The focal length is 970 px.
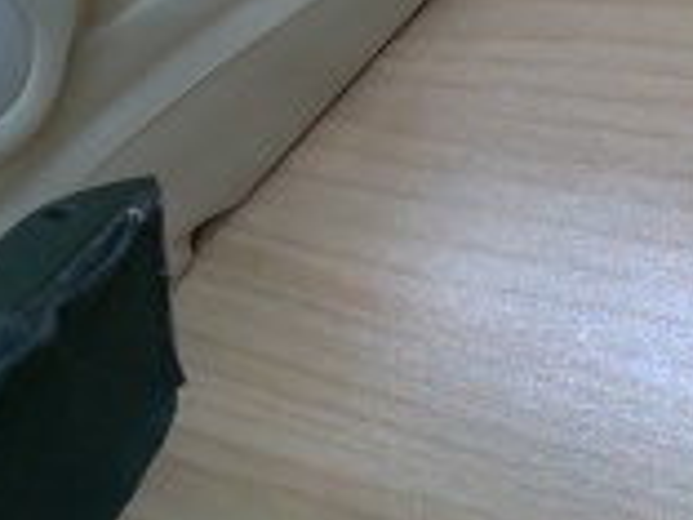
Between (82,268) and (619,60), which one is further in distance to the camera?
(619,60)

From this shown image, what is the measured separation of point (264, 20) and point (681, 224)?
63mm

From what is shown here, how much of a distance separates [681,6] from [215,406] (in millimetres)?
90

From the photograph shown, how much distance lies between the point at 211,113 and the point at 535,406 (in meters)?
0.06

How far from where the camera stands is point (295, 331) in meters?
0.14

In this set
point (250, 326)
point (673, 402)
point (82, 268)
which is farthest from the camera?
point (250, 326)

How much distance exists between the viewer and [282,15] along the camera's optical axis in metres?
0.13

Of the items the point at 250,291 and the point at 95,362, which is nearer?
the point at 95,362

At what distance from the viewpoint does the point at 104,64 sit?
0.11 m

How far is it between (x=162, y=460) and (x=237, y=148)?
4.3 centimetres

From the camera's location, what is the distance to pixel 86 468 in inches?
3.12

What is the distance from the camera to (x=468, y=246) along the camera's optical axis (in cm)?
13.6

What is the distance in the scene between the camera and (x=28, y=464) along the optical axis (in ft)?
0.23

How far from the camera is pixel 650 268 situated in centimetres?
12.7

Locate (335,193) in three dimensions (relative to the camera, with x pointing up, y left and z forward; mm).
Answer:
(10, 1, 145)

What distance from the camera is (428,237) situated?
5.43 inches

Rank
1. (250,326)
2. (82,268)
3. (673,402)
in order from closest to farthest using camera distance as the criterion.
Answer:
(82,268)
(673,402)
(250,326)

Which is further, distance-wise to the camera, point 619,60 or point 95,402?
point 619,60

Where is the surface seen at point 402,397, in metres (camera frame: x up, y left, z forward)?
(-0.018, -0.008, 0.130)

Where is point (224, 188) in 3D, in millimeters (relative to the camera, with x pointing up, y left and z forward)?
(10, 17, 141)

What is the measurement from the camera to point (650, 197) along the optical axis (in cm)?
13.1
